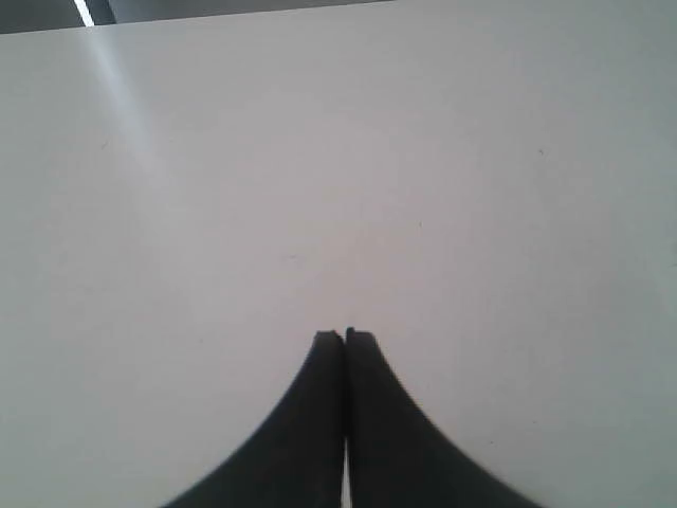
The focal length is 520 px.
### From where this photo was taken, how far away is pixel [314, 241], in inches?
Close to 14 in.

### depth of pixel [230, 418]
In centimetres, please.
Its depth is about 26 cm.

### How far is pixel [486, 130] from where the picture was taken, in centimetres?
Pixel [486, 130] sits about 43 cm away.

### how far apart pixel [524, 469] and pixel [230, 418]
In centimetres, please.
Around 14 cm, point to point.

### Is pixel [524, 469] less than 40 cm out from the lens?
Yes

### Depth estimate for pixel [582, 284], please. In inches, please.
About 12 in.

